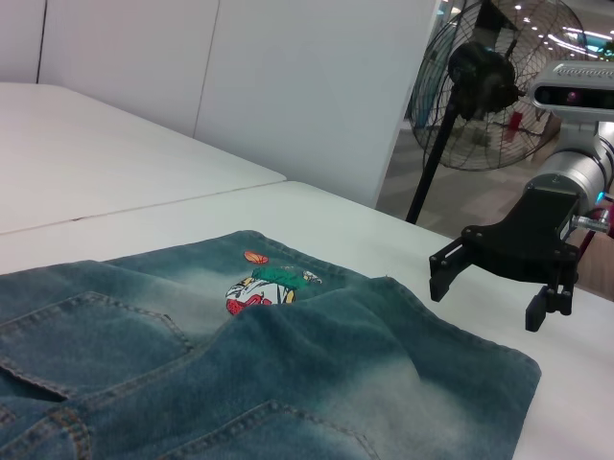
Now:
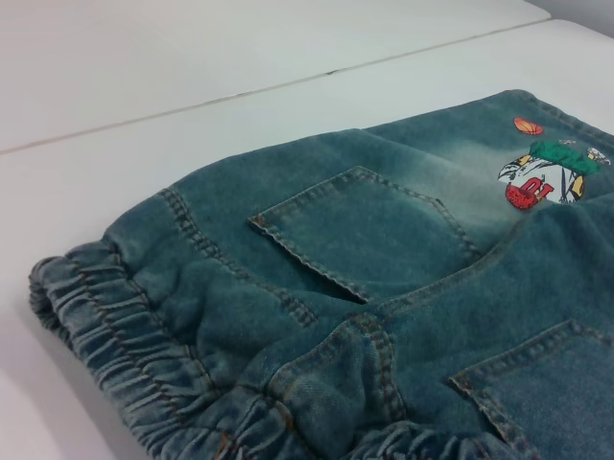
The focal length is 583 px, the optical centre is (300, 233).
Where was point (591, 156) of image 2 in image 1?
[306, 277]
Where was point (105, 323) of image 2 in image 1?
out of view
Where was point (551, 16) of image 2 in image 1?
[286, 179]
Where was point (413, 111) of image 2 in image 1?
[154, 248]
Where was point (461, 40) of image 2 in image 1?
[208, 194]
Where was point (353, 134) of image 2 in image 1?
[86, 264]
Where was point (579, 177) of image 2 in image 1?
[291, 291]
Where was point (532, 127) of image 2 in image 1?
[259, 258]
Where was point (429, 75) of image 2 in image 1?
[174, 220]
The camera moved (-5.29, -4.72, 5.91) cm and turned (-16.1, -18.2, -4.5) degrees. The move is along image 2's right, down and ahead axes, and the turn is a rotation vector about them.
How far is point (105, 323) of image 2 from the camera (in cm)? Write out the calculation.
Match in image 1: out of view, so can't triangulate
Estimated depth ≈ 26.6 cm
